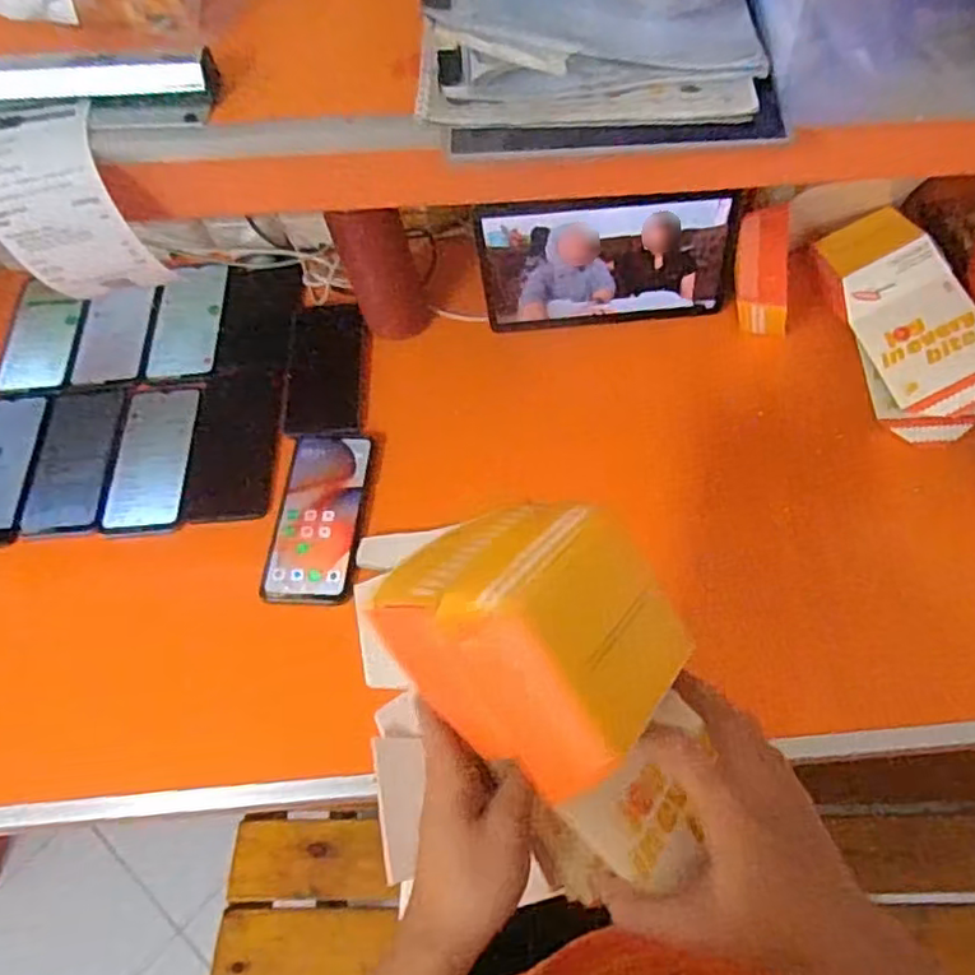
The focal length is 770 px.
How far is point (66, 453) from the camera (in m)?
0.740
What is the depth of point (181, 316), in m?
0.830
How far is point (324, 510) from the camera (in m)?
0.722
